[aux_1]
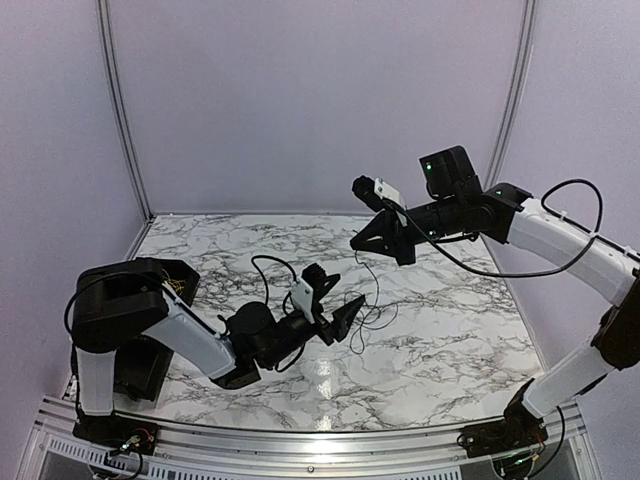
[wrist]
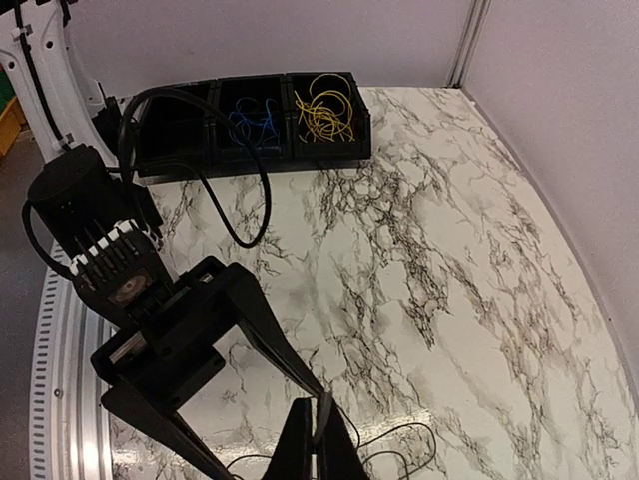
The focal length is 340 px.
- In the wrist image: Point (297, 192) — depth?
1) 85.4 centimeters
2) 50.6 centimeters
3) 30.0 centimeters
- 2
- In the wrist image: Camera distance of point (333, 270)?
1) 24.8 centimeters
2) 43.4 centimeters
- 2
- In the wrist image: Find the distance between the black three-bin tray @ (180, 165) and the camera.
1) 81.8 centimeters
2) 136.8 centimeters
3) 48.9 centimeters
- 3
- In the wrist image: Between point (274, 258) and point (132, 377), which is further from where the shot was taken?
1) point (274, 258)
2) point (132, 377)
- 1
